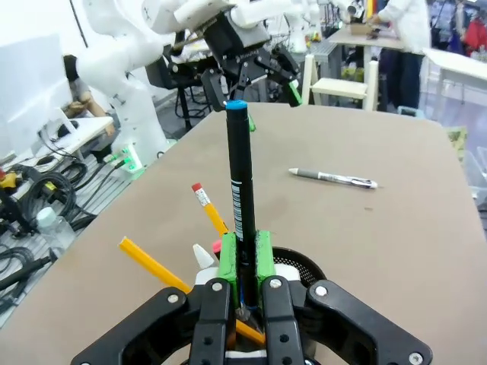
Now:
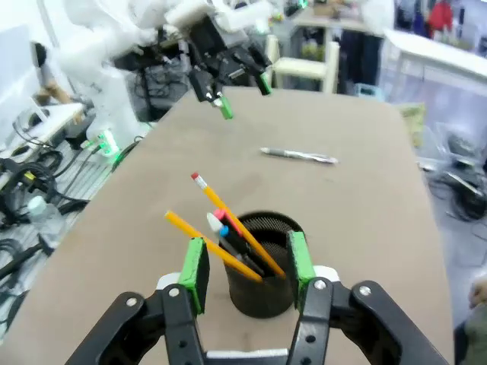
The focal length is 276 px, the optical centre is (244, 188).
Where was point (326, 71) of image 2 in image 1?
[366, 91]
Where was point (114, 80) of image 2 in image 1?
[138, 91]
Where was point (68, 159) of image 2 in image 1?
[92, 172]
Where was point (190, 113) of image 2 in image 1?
[214, 129]
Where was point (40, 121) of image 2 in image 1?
[68, 132]
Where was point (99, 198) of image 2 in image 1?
[106, 214]
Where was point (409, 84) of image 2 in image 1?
[449, 108]
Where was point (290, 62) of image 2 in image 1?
[328, 82]
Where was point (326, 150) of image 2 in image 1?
[365, 171]
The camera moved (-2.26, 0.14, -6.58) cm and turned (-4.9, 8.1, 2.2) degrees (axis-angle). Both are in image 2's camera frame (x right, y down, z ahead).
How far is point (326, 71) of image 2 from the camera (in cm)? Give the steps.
Same point in image 1: (366, 91)
Lens distortion: too large to triangulate
Depth by eye ≈ 140.6 cm
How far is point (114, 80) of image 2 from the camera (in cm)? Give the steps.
Same point in image 1: (138, 91)
Lens distortion: too large to triangulate
Depth by eye ≈ 66.0 cm
